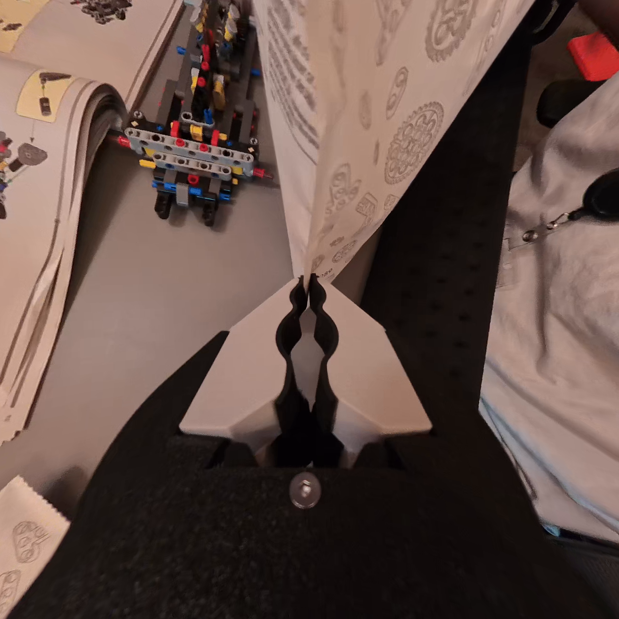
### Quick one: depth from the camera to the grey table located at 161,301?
18.4 centimeters.

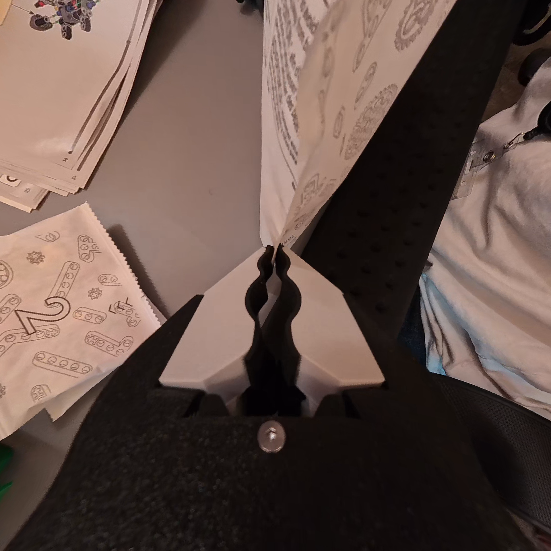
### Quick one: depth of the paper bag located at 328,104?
7.0 centimeters.

